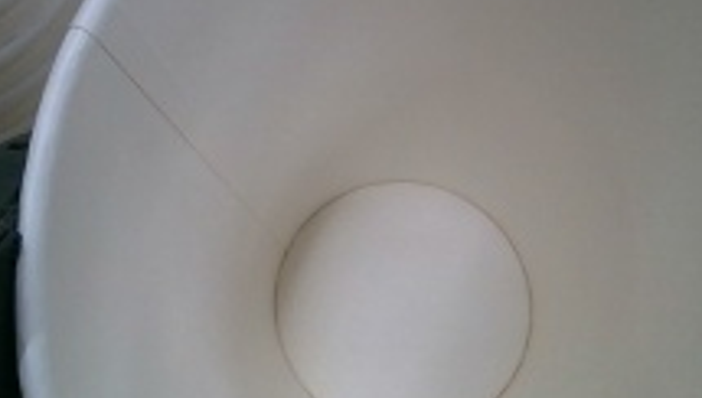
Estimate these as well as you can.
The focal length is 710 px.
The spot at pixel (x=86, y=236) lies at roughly 8.0 cm from the camera.
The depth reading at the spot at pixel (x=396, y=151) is 14.9 cm.
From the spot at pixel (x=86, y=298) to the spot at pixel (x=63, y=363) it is 0.9 cm.
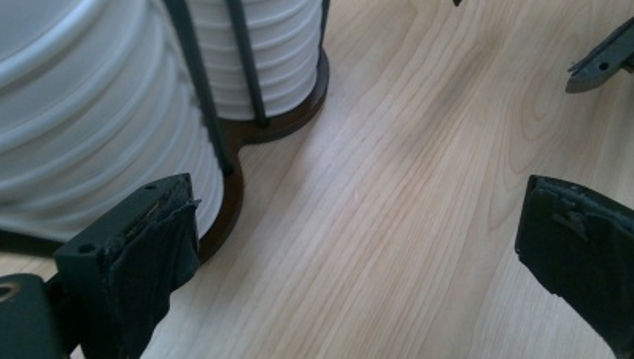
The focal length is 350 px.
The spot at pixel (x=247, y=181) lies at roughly 20.9 cm from the camera.
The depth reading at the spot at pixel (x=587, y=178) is 22.3 cm.
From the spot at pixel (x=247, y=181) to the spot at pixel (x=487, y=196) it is 14.9 cm.
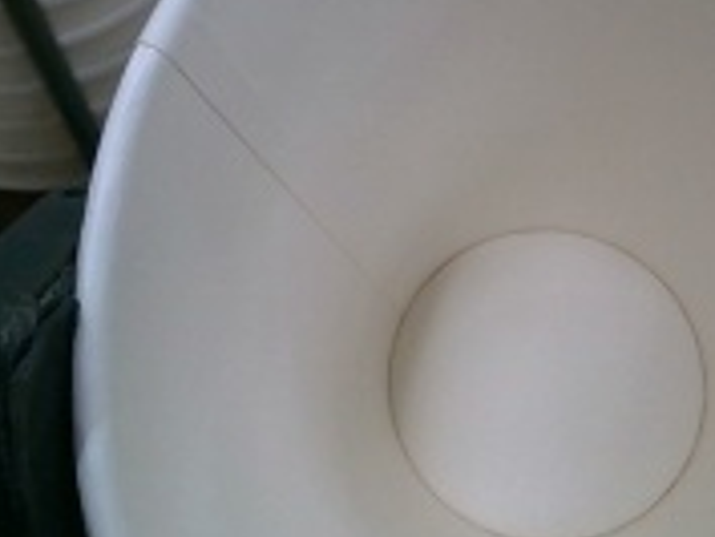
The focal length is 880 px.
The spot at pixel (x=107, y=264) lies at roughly 7.8 cm from the camera.
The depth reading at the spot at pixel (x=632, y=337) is 15.2 cm.
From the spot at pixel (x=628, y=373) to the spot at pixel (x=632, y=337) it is 0.6 cm.
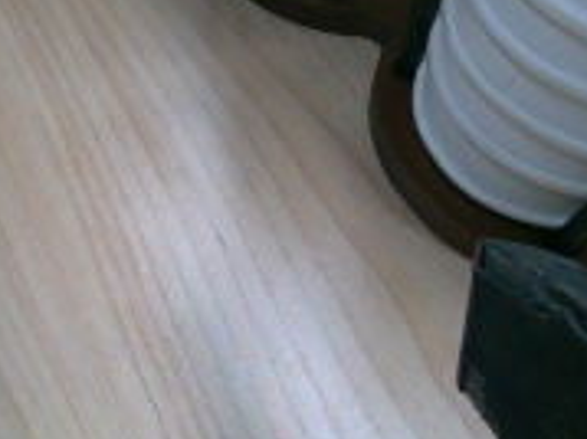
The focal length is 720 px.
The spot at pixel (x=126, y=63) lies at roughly 22.2 cm from the camera.
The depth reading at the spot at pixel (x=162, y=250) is 19.0 cm.
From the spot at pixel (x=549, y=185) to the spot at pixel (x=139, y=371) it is 10.5 cm.
